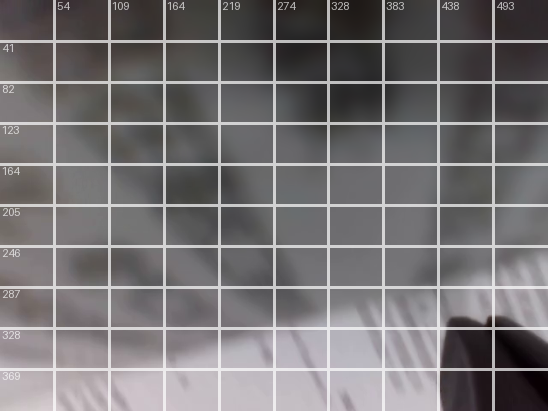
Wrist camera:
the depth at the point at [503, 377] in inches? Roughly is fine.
3 inches

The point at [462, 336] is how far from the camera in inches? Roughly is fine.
4 inches

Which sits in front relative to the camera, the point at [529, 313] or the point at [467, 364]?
the point at [467, 364]

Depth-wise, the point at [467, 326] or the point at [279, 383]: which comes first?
the point at [467, 326]

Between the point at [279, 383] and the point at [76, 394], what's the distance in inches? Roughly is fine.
2 inches

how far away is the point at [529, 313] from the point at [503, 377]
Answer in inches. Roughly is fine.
2 inches

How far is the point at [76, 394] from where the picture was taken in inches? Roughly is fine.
6 inches

